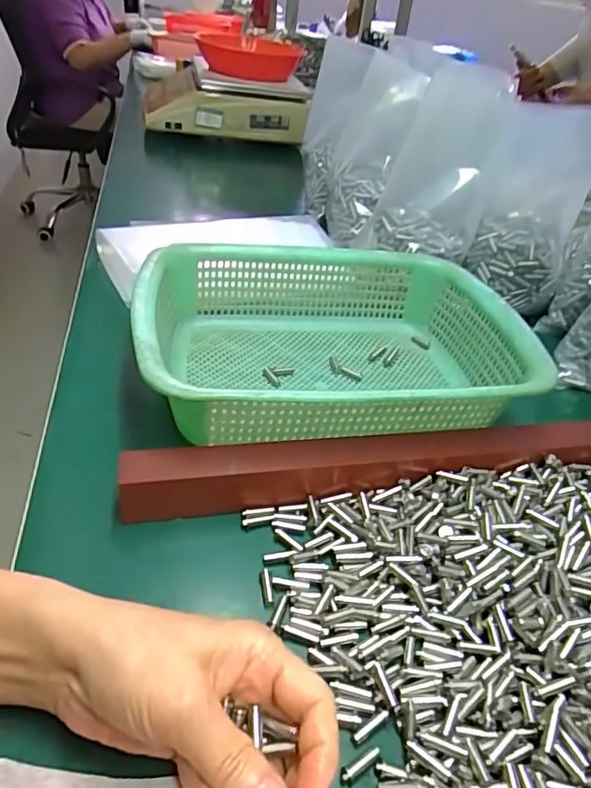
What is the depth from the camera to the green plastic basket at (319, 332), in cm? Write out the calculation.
Edges: (133, 343), (544, 346)
Real span across the view ≈ 34.0 cm
Apparent span = √((544 − 133)² + (346 − 343)²) = 411 px
Focal length ≈ 520 px
Distance = focal length × real span ÷ apparent span = 520 × 34.0 ÷ 411 = 43.0 cm
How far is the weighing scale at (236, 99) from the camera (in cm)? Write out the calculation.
Edges: (144, 91), (309, 108)
Real span across the view ≈ 35.4 cm
Apparent span = √((309 − 144)² + (108 − 91)²) = 166 px
Distance = focal length × real span ÷ apparent span = 520 × 35.4 ÷ 166 = 110.9 cm
